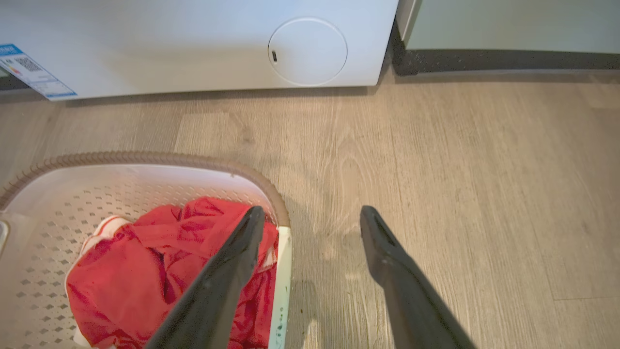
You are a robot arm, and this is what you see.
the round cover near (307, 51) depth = 0.335 m
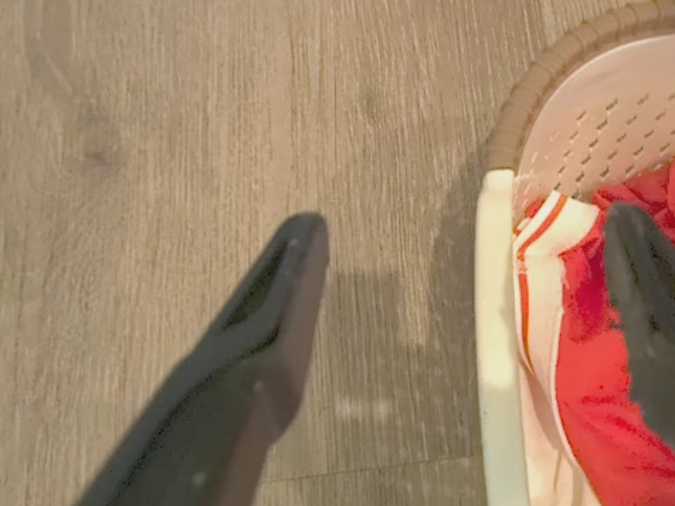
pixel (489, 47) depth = 0.370 m
